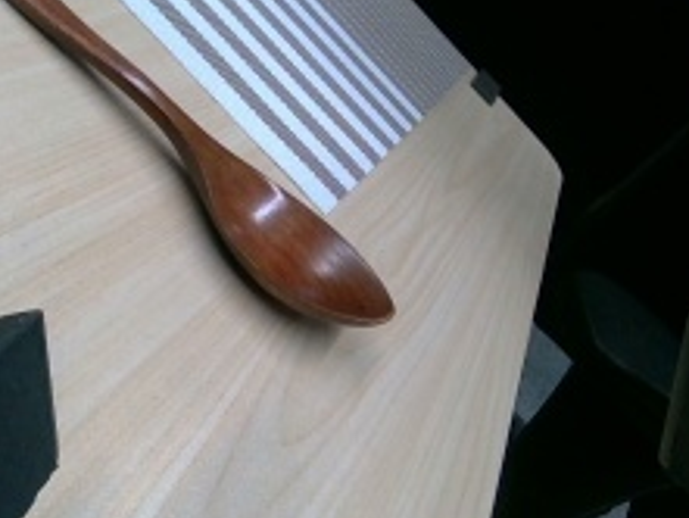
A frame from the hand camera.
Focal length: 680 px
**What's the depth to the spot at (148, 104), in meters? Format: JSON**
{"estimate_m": 0.194}

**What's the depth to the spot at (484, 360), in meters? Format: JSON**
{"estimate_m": 0.255}

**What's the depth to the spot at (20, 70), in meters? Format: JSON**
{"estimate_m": 0.178}

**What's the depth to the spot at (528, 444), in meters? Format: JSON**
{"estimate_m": 0.481}

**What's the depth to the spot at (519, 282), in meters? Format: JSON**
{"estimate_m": 0.319}

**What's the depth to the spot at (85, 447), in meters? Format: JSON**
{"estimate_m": 0.128}

